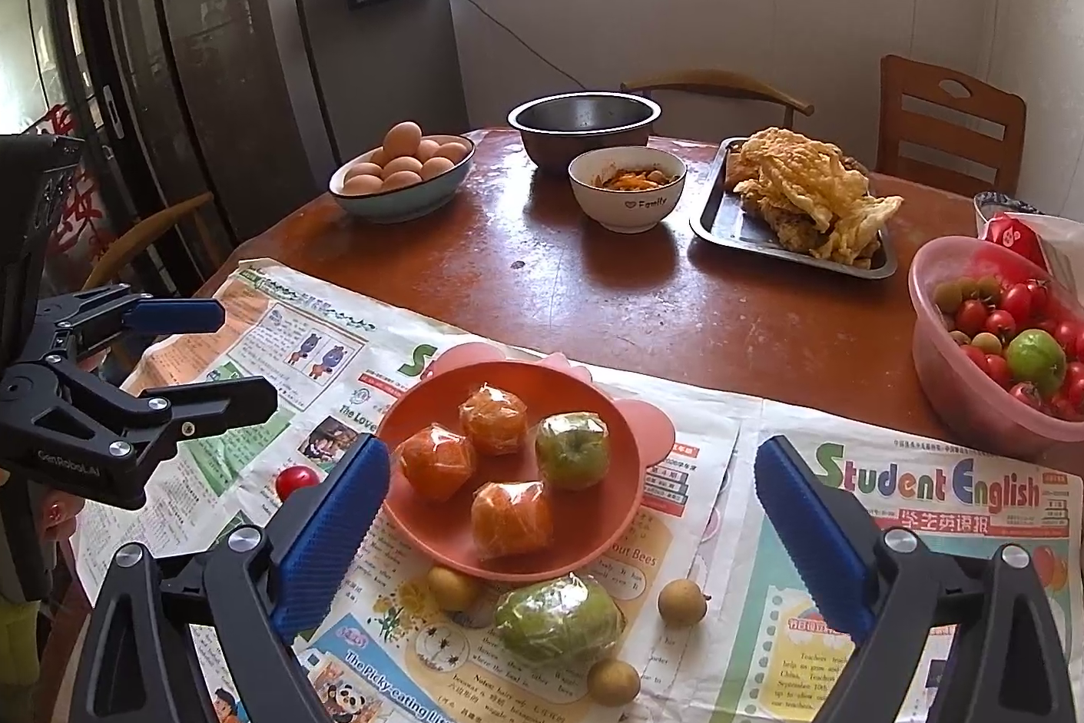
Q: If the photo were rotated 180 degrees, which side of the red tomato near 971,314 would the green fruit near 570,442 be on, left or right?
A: Right.
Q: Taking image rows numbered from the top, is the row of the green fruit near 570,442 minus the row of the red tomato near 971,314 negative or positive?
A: Positive.
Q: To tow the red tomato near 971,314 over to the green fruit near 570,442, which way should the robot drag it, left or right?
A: Left.
